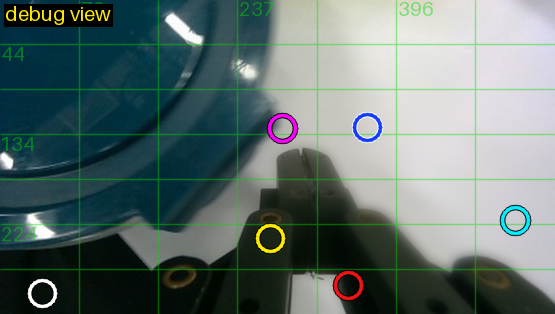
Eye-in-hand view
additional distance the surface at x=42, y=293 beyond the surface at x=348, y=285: 6.7 centimetres
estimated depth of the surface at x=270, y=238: 6.5 centimetres
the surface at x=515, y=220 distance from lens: 15.0 centimetres
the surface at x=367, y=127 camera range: 15.8 centimetres
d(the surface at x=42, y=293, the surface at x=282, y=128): 14.4 centimetres
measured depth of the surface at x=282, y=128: 15.7 centimetres
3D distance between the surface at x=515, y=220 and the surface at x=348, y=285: 13.5 centimetres
